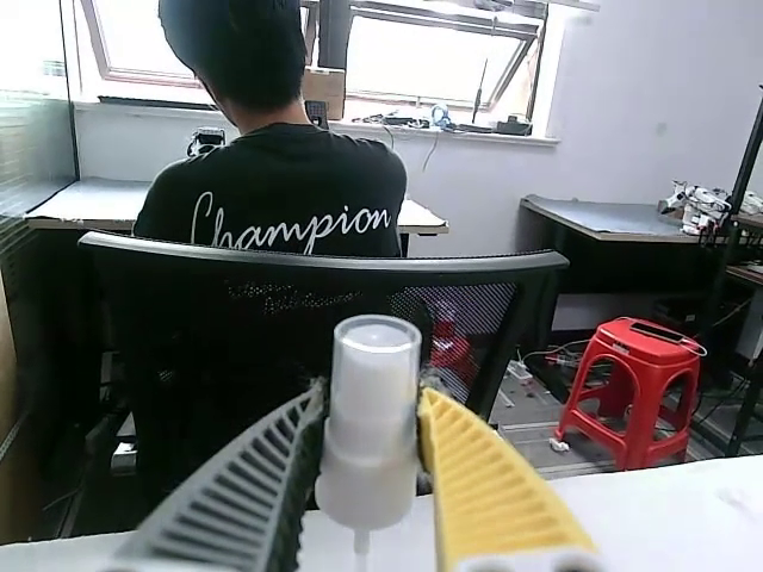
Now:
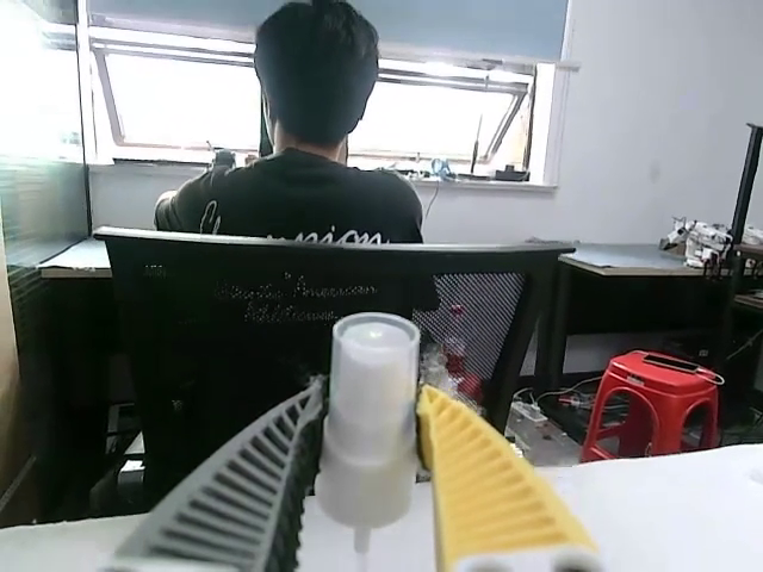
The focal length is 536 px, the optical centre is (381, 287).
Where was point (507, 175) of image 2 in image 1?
[509, 128]
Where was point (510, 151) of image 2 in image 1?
[514, 100]
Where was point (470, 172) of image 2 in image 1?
[471, 122]
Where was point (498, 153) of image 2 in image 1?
[502, 100]
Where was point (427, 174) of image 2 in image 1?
[426, 124]
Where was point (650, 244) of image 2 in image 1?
[649, 205]
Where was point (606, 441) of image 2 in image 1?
[587, 401]
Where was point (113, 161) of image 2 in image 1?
[99, 99]
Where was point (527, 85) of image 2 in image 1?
[537, 28]
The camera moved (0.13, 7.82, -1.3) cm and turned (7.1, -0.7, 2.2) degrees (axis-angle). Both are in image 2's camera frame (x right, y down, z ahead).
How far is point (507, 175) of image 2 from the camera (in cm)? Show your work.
In image 1: (509, 128)
Lens distortion: small
Corrected for the turn = (509, 128) rotated by (-7.1, 0.7, -2.2) degrees = (507, 193)
Shift in y = 193 - 175 = 18 px
Pixels from centre = 193 - 287 = -94 px
Depth = (focal length * move down - pixels from centre * move ahead) / shift = (536 * 7.82 - (-94) * (-1.3)) / 18 = (4191.52 - 122.2) / 18 = 4069.32 / 18 = 226.1 cm
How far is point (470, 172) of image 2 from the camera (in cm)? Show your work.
In image 1: (471, 122)
Lens distortion: small
Corrected for the turn = (471, 122) rotated by (-7.1, 0.7, -2.2) degrees = (470, 189)
Shift in y = 189 - 172 = 17 px
Pixels from centre = 189 - 287 = -98 px
Depth = (focal length * move down - pixels from centre * move ahead) / shift = (536 * 7.82 - (-98) * (-1.3)) / 17 = (4191.52 - 127.4) / 17 = 4064.12 / 17 = 239.1 cm
